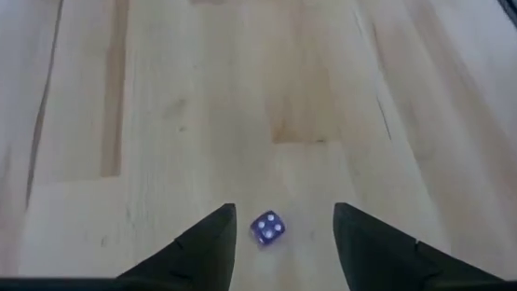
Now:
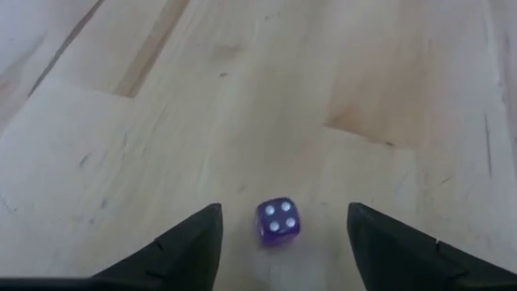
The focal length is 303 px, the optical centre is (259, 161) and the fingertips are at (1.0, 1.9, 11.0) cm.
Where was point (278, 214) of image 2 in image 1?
[267, 224]
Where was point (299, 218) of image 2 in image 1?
[283, 223]
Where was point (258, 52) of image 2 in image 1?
[200, 98]
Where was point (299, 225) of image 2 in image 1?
[284, 227]
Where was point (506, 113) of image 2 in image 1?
[389, 90]
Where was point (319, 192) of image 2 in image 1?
[289, 197]
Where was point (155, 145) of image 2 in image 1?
[154, 206]
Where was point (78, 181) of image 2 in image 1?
[107, 256]
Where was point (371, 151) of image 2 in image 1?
[310, 152]
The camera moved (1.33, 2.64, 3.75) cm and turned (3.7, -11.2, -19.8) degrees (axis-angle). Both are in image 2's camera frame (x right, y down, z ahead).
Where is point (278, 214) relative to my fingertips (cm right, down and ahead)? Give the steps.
In image 1: (267, 224)
Lens distortion: small
Without the rotation = (267, 224) rotated by (-3.7, 11.2, 19.8) degrees = (300, 255)
Disparity in y = 255 − 214 = 41 px
Pixels from centre = 255 − 161 = 94 px
Depth = (focal length × move down − pixels from centre × move ahead) / disparity = (303 × 2.64 − 94 × 3.75) / 41 = (799.92 − 352.5) / 41 = 447.42 / 41 = 10.9 cm
Right of the camera = (x − centre x) × depth / focal length = (278 − 259) × 10.9 / 303 = 0.7 cm
Down from the camera = (y − centre y) × depth / focal length = (214 − 161) × 10.9 / 303 = 1.9 cm
From the fingertips = (right, down, depth) − fingertips = (0.7, 1.9, 10.9) − (1.0, 1.9, 11.0) = (-0.3, 0.0, -0.1) cm
Between the fingers? yes
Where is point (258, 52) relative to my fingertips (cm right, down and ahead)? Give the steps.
In image 1: (200, 98)
Lens distortion: small
Without the rotation = (200, 98) rotated by (-3.7, 11.2, 19.8) degrees = (280, 113)
Disparity in y = 113 − 52 = 61 px
Pixels from centre = 113 − 161 = -48 px
Depth = (focal length × move down − pixels from centre × move ahead) / disparity = (303 × 2.64 − (-48) × 3.75) / 61 = (799.92 − (-180)) / 61 = 979.92 / 61 = 16.1 cm
Right of the camera = (x − centre x) × depth / focal length = (258 − 259) × 16.1 / 303 = -0.1 cm
Down from the camera = (y − centre y) × depth / focal length = (52 − 161) × 16.1 / 303 = -5.8 cm
From the fingertips = (right, down, depth) − fingertips = (-0.1, -5.8, 16.1) − (1.0, 1.9, 11.0) = (-1.1, -7.7, 5.1) cm
Between the fingers? no
